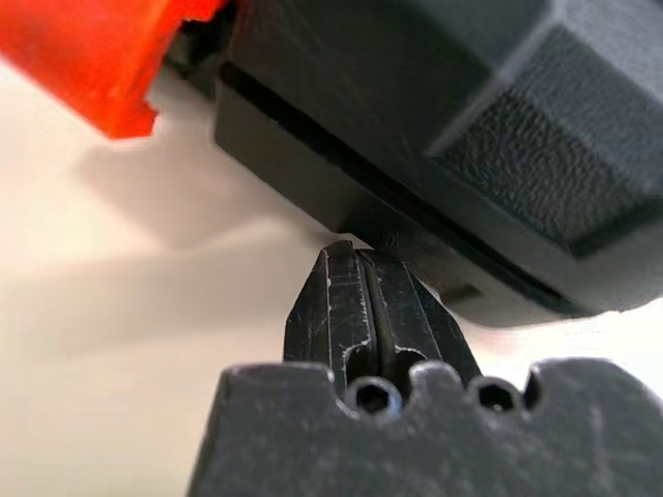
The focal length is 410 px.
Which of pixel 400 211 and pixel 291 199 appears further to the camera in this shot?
pixel 291 199

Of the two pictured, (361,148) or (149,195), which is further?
(149,195)

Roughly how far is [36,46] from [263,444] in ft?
0.208

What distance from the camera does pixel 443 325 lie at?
0.064m

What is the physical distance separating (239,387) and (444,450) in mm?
24

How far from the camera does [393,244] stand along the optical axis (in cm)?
8.6

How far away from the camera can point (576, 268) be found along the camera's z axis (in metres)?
0.066

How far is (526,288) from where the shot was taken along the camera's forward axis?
0.245 ft

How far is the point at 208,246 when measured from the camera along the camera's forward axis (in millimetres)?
97

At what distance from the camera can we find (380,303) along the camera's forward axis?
0.221 feet

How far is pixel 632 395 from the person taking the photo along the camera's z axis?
4.7 cm

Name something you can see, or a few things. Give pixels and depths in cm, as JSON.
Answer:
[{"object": "latch", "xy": [94, 53], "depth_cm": 5.8}]

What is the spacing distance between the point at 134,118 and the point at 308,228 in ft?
0.163

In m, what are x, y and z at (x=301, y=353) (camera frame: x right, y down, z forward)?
(-0.004, 0.016, 0.060)

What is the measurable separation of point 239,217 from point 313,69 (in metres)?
0.046

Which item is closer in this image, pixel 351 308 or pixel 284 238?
pixel 351 308

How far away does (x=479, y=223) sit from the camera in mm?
70

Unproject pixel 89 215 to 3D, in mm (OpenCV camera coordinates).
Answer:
(-54, -7, 92)
